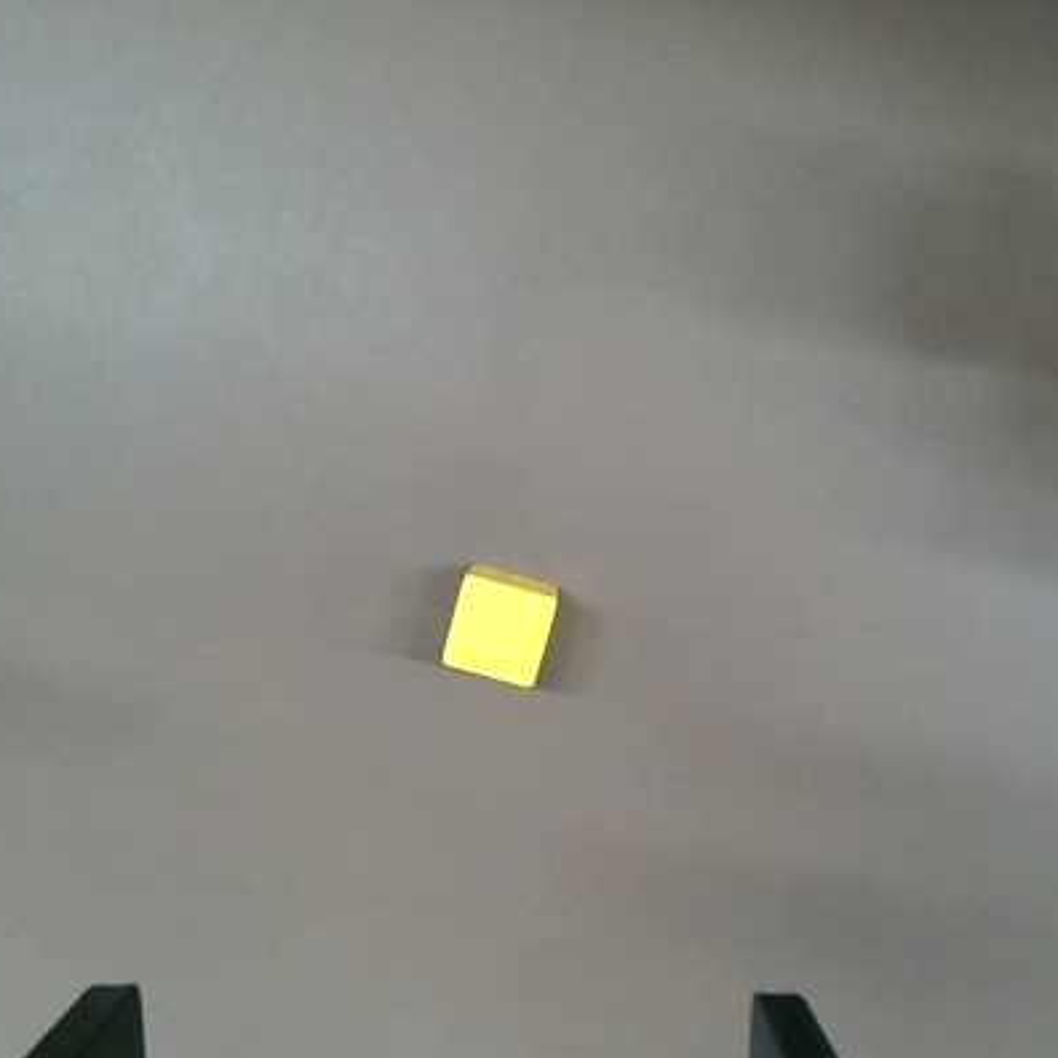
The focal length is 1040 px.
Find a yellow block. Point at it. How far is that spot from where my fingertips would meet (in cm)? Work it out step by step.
Where the fingertips would meet: pixel (456, 1019), depth ≈ 16.4 cm
Yellow block: pixel (503, 613), depth ≈ 53.3 cm
Ahead = object depth - fingertip depth = 53.3 - 16.4 = 36.9 cm
Right of the fingertips ≈ 0.0 cm
Down from the fingertips ≈ -7.5 cm
Total distance = √(ahead² + right² + down²) = √(36.9² + 0.0² + (-7.5)²) = 37.7 cm
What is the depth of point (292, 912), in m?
0.62
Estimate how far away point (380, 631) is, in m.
0.59
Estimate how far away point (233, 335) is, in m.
0.56
